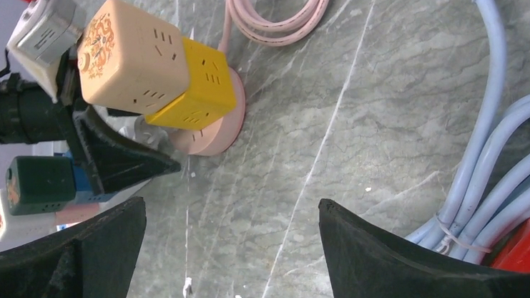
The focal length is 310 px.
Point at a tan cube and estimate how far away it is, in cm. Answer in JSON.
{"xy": [131, 49], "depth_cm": 19.6}
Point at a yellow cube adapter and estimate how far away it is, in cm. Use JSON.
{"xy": [207, 102], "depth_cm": 25.5}
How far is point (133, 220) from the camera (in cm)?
13.3
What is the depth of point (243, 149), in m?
0.313
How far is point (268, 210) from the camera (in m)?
0.291
